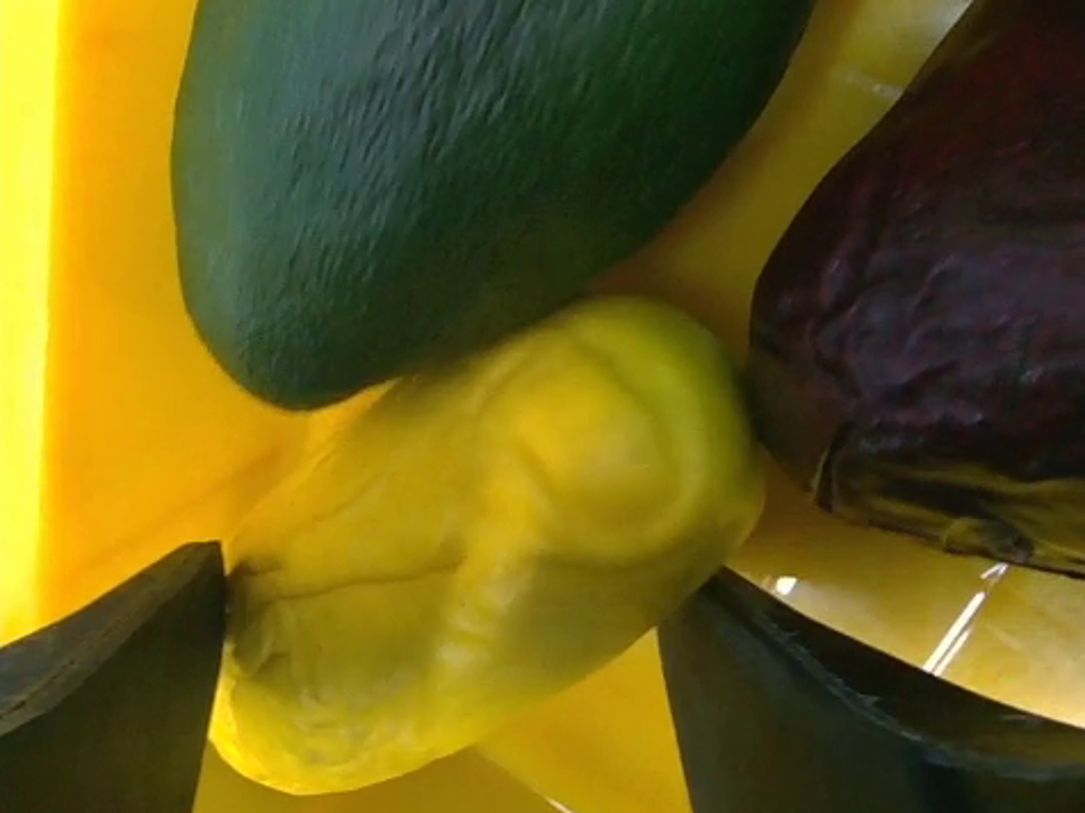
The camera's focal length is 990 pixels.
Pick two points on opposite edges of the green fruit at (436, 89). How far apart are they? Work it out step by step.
Real size ~ 6.2 cm
Edge pixels: (181, 89), (771, 89)
Size in the image = 771 - 181 = 590 px
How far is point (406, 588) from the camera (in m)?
0.117
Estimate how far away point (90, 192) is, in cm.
11.7
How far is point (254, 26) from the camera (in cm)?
9.8
